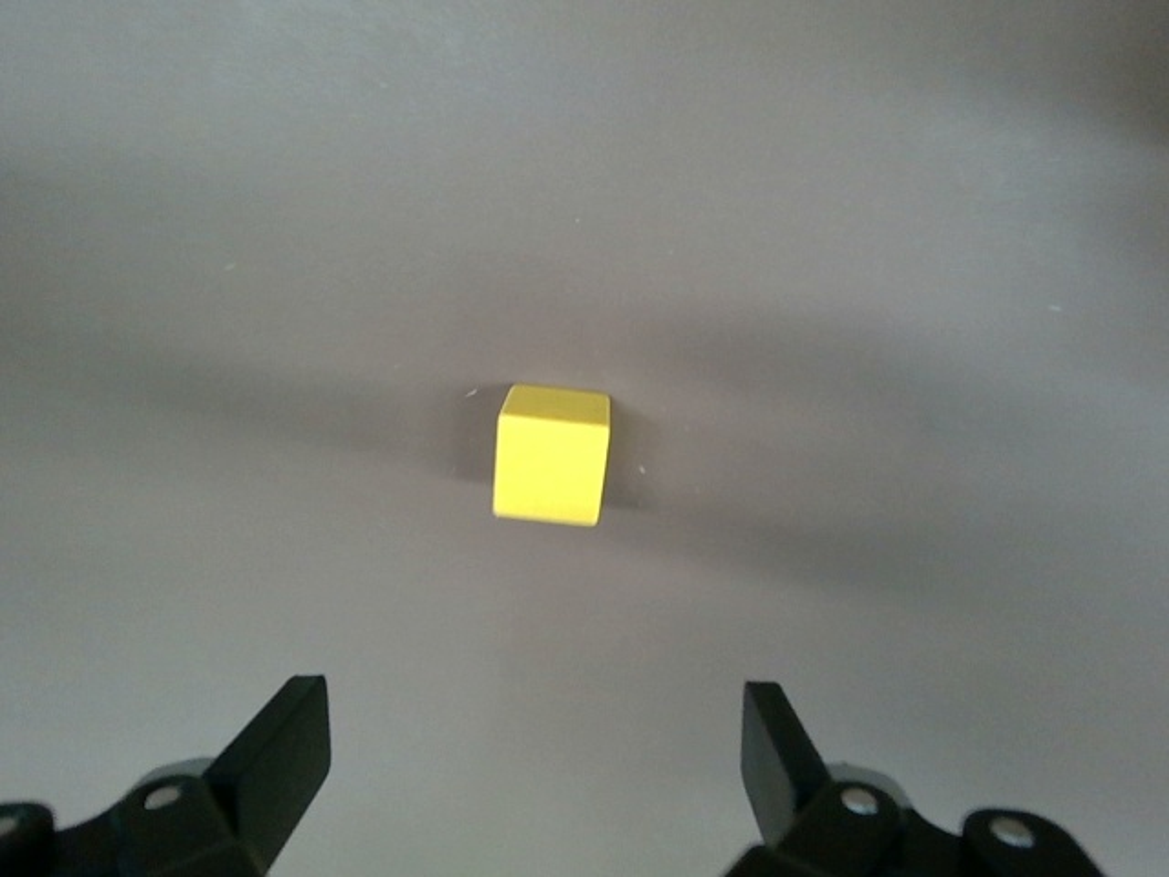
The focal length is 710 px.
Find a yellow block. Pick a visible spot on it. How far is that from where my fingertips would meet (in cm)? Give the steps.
Where the fingertips would meet: pixel (542, 698), depth ~ 16.4 cm
Yellow block: pixel (554, 430), depth ~ 31.2 cm
Forward = object depth - fingertip depth = 31.2 - 16.4 = 14.8 cm
Right of the fingertips ~ -0.5 cm
Down from the fingertips ~ -6.5 cm
Total distance = sqrt(forward**2 + right**2 + down**2) = sqrt(14.8**2 + (-0.5)**2 + (-6.5)**2) = 16.2 cm
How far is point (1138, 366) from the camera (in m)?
0.338
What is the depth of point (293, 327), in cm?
34.7
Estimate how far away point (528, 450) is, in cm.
31.6
